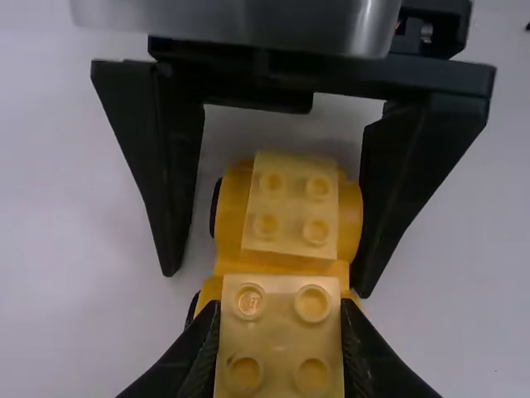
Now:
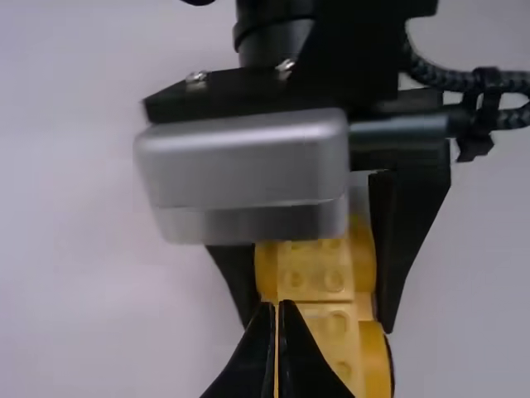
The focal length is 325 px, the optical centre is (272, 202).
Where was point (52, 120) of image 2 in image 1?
out of view
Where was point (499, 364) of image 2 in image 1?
[474, 362]
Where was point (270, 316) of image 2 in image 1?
on the gripper
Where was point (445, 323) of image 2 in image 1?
[420, 314]
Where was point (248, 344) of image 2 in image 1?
on the gripper
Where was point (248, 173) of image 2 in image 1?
moved
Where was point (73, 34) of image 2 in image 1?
out of view
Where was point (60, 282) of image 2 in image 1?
out of view
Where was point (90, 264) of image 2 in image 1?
out of view
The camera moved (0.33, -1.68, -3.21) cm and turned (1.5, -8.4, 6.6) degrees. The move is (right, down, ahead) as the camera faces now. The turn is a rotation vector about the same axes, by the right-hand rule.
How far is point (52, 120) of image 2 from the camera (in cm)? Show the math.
Same point in image 1: out of view, so can't triangulate
Estimated depth ≈ 25.4 cm
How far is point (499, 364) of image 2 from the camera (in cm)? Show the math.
Same point in image 1: (474, 362)
Lens distortion: small
With the camera's turn undone = (474, 362) rotated by (-1.5, 8.4, -6.6) degrees = (572, 362)
Disparity in x = 572 − 499 = 73 px
Pixels from centre = 572 − 272 = 300 px
Depth = (focal length × move right − pixels from centre × move ahead) / disparity = (325 × 0.33 − 300 × (-3.21)) / 73 = (107.25 − (-963)) / 73 = 1070.25 / 73 = 14.7 cm
